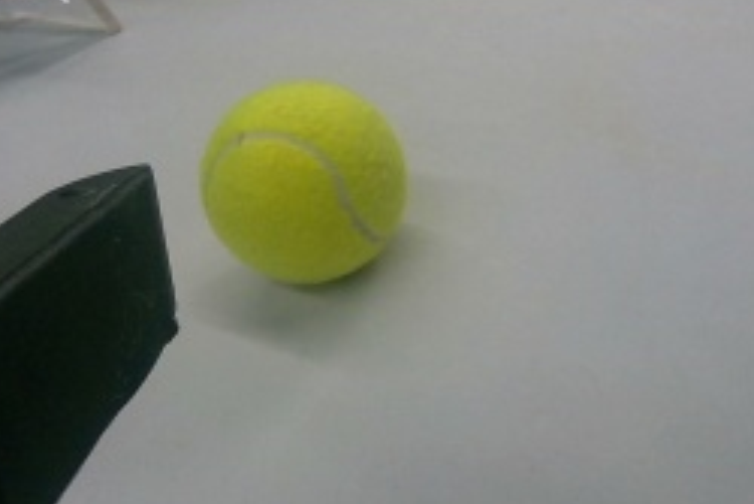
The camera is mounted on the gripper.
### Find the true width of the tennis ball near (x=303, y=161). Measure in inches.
2.4in

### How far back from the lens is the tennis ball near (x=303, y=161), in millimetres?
189mm

